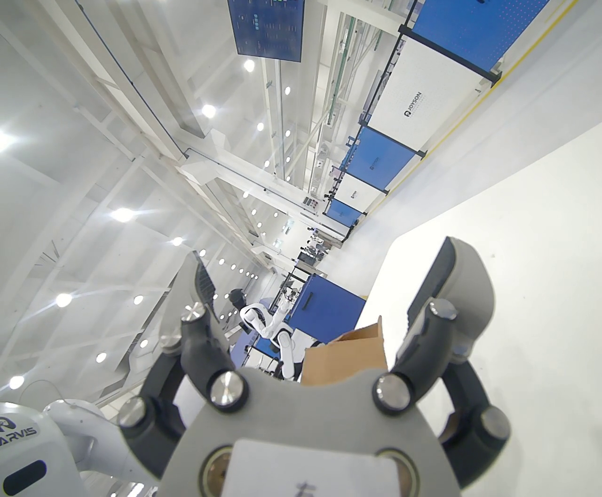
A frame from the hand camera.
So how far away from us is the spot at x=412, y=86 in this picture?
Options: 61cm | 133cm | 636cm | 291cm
291cm
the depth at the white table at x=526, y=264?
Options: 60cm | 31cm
31cm
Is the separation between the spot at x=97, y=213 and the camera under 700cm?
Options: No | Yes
Yes
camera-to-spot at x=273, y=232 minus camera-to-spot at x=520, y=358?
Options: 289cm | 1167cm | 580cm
580cm
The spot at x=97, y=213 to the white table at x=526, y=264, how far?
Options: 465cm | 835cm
465cm
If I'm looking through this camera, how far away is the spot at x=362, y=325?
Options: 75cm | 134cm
75cm
